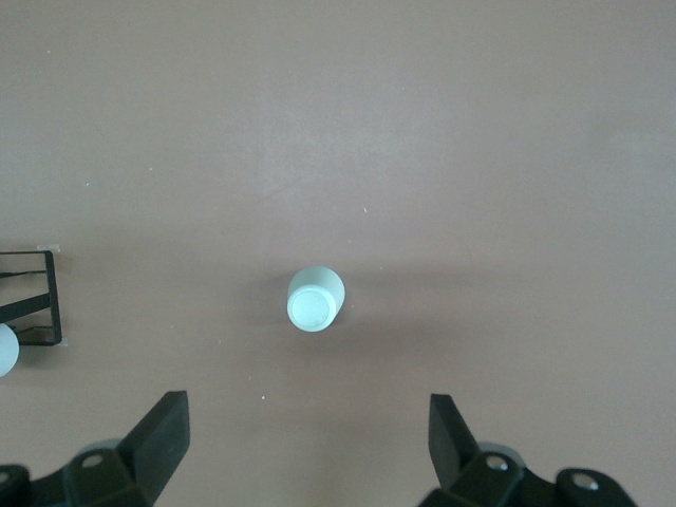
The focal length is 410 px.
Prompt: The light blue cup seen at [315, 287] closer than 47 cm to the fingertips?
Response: Yep

